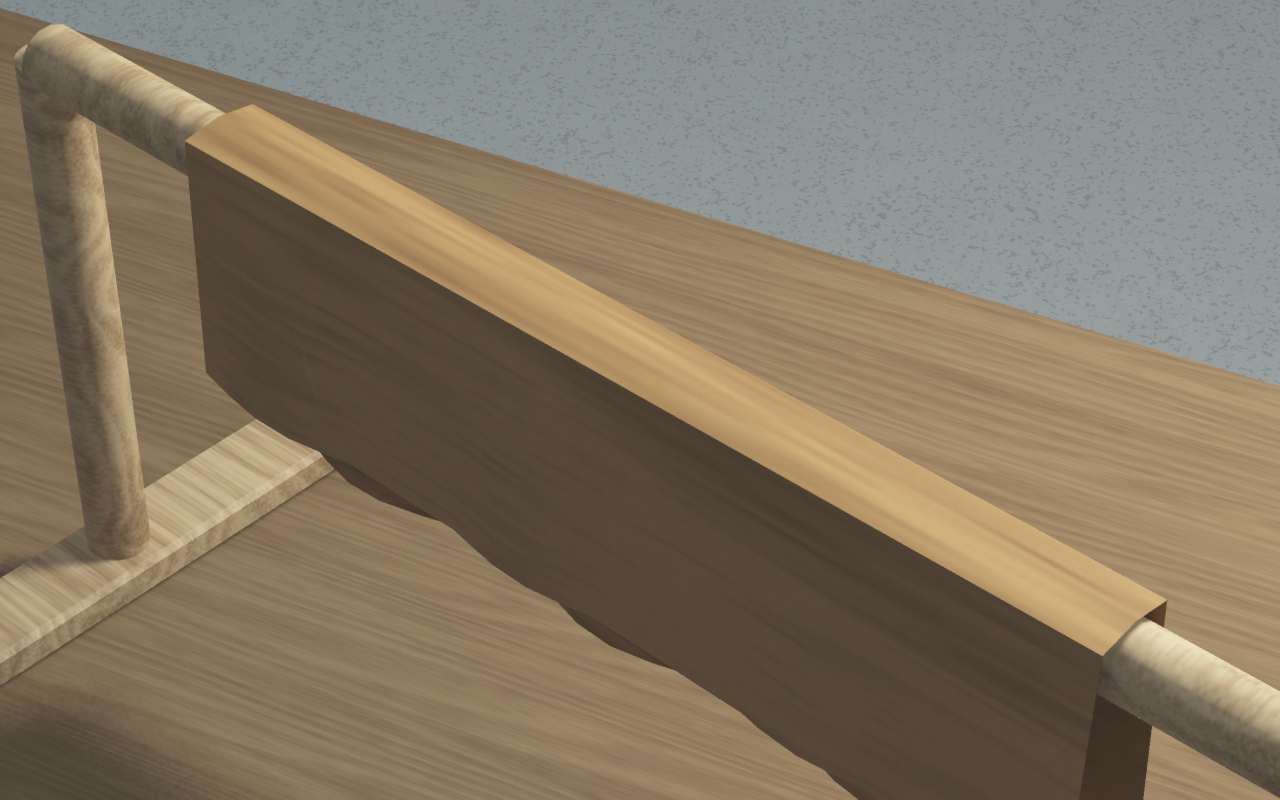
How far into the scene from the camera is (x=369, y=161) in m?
1.14

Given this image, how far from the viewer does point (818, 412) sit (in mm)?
705

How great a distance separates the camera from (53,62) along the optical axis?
0.83 meters

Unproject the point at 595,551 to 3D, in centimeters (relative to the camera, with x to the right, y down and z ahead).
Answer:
(-1.1, 3.7, 74.8)

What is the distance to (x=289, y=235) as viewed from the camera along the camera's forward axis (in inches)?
30.68

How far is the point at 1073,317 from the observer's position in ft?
7.84

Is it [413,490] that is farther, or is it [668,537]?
[413,490]

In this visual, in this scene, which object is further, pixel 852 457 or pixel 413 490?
pixel 413 490

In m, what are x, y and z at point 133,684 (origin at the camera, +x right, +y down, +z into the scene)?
(-0.150, 0.084, 0.919)

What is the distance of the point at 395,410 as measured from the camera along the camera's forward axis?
78.2cm

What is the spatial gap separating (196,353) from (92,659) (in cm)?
15.1

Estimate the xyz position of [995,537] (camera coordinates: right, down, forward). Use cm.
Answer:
(7.7, 3.0, 66.9)

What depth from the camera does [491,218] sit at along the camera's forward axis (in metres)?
1.11

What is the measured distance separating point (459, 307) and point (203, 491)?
251 mm

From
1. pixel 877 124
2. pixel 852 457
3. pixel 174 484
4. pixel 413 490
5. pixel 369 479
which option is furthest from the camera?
pixel 877 124

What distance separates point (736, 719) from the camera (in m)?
0.91

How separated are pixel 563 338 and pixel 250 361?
122 millimetres

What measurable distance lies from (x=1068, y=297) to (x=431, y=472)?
5.496ft

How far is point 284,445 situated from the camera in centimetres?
98.8

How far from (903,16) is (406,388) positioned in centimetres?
201.5

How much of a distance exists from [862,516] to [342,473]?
23.2 cm

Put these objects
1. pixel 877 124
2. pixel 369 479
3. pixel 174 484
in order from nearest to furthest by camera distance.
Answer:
pixel 369 479 < pixel 174 484 < pixel 877 124

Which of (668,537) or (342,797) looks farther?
(342,797)
